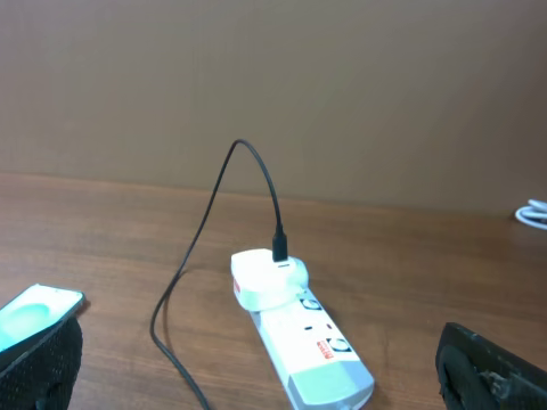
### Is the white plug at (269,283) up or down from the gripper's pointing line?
Down.

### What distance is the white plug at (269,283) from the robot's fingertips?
9.7 inches.

